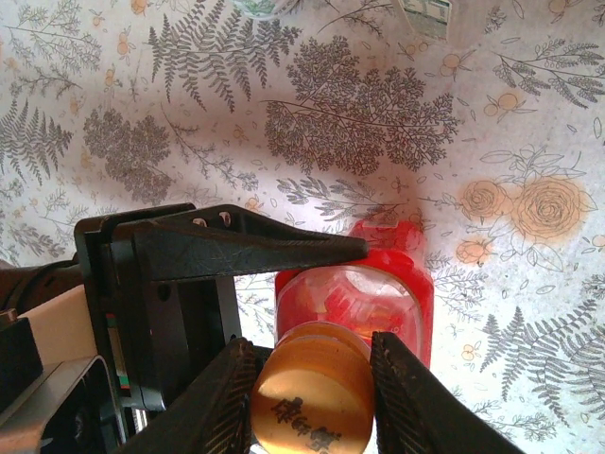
**Question:** Work out how far the spot at pixel 206,333 is from the camera's viewpoint. Measure in centimeters. Leave out the unit.
**Answer:** 17.1

**Question:** which of the spot at pixel 431,293 and the spot at pixel 402,414 does the camera see from farther away
**Answer:** spot at pixel 431,293

**Question:** Camera-to-spot at pixel 253,154 range (centimeters)? Leave out the unit.
**Answer:** 32.8

**Question:** Estimate the true distance between the spot at pixel 423,22 and the spot at pixel 250,359. Measure in centimeters. Leave out the unit.
**Answer:** 21.8

**Question:** depth of the spot at pixel 170,299
Measure in centimeters. Leave out the unit.
**Answer:** 14.0

